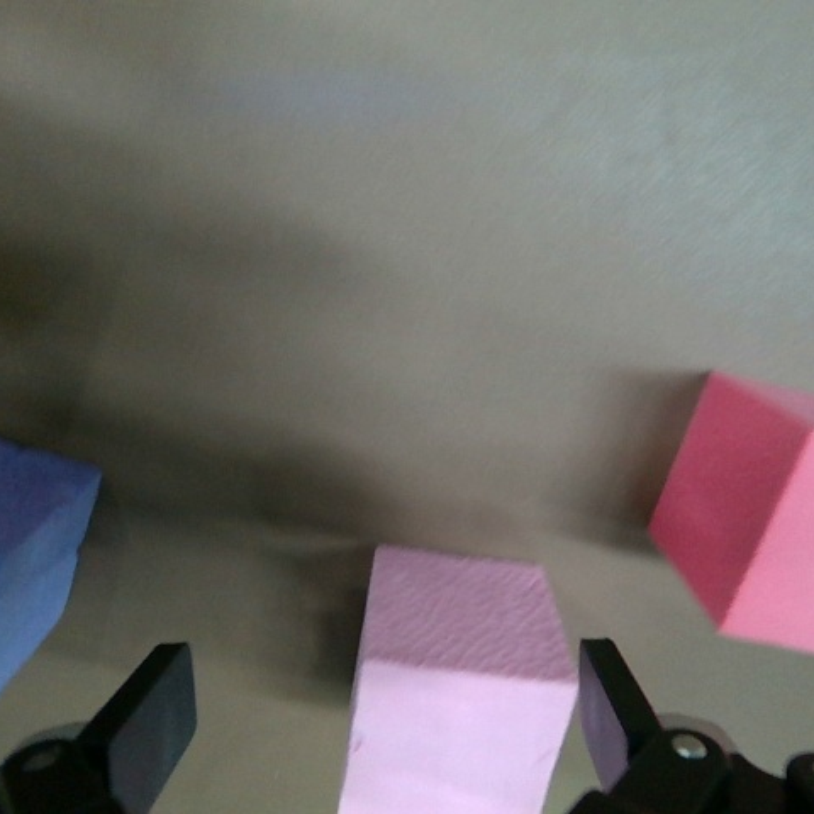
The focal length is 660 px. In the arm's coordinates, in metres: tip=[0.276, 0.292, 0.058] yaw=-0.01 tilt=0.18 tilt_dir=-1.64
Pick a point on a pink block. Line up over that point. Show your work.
Pink block: at (462, 696)
Going straight down, the gripper lands at: (399, 529)
Gap right in the image ≈ 0.019 m
Gap up in the image ≈ -0.017 m
Image right, in the arm's axes = (cos(yaw), sin(yaw)) = (cos(-0.01), sin(-0.01)) = (1.000, -0.010)
Image up, in the arm's axes = (-sin(yaw), cos(yaw)) = (0.010, 1.000)
Move = gap right × image right + gap up × image up = 0.019 × (1.000, -0.010) + (-0.017) × (0.010, 1.000) = (0.019, -0.017) m
Goal = tip + move = (0.276, 0.292) + (0.019, -0.017) = (0.295, 0.275) m
Length of the move = √(0.019² + (-0.017)²) = 0.025 m
Lined up to begin with (within 0.02 m)? 0.025 ≥ 0.02, so no
